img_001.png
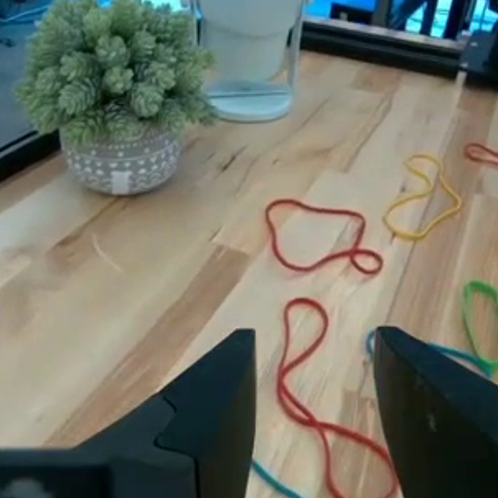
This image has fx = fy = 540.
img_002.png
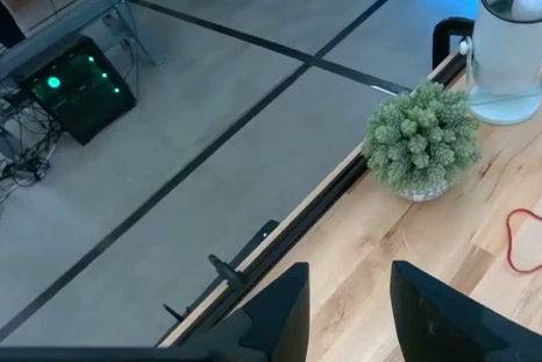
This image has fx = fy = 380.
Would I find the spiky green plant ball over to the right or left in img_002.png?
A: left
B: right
B
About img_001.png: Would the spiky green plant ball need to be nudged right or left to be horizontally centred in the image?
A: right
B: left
A
